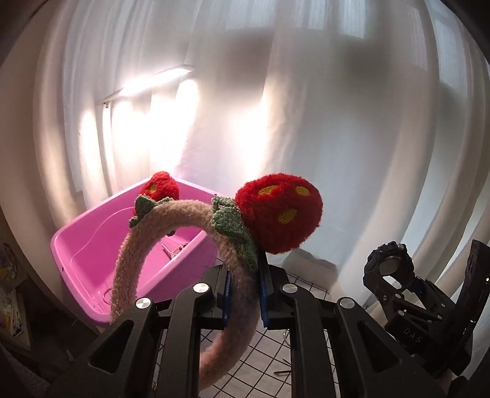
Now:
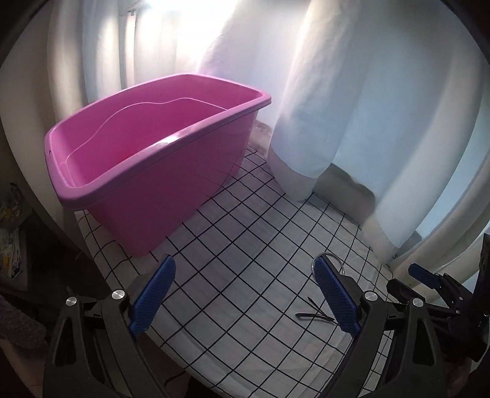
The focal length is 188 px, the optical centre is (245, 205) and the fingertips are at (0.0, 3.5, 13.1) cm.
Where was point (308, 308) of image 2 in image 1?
[284, 367]
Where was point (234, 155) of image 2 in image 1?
[206, 260]
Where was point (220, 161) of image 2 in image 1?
[197, 267]
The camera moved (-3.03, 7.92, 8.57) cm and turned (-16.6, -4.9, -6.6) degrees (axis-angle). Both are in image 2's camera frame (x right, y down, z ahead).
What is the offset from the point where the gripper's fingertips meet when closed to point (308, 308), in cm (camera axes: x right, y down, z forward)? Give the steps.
In image 1: (284, 367)
Lens distortion: too large to triangulate
Estimated depth ~ 25.9 cm
Right of the camera ~ 10.3 cm
Down from the camera ~ 16.7 cm
From the fingertips = (right, down, depth) - fingertips = (10.3, 16.7, 25.9) - (0.0, 3.5, 13.1) = (10.3, 13.2, 12.8) cm
Between the fingers? no
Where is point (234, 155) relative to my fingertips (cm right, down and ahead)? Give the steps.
In image 1: (206, 260)
Lens distortion: too large to triangulate
Estimated depth ~ 34.3 cm
Right of the camera ~ -2.1 cm
Down from the camera ~ -9.4 cm
From the fingertips = (right, down, depth) - fingertips = (-2.1, -9.4, 34.3) - (0.0, 3.5, 13.1) = (-2.1, -12.9, 21.2) cm
Between the fingers? no
